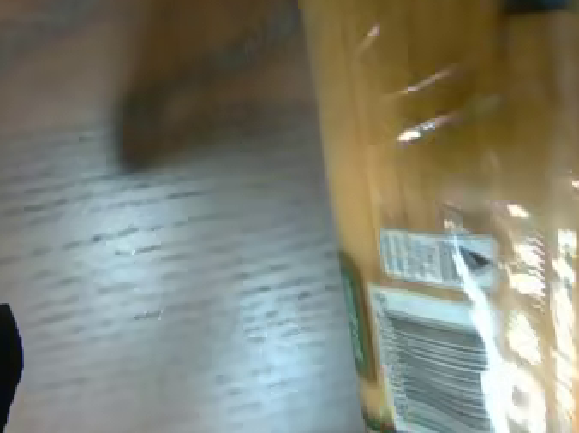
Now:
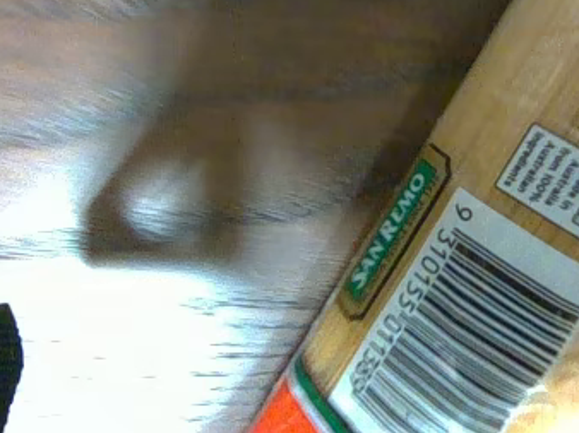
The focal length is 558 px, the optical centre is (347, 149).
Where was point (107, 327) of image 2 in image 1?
out of view
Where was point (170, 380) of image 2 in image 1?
out of view
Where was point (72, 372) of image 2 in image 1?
out of view
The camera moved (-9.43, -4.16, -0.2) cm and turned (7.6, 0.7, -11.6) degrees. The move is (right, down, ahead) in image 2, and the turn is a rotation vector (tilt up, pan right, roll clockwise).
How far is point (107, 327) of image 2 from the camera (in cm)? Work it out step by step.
Match in image 1: out of view, so can't triangulate
Depth ≈ 12.1 cm
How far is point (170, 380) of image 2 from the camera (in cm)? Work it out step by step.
Match in image 1: out of view, so can't triangulate
Depth ≈ 12.4 cm
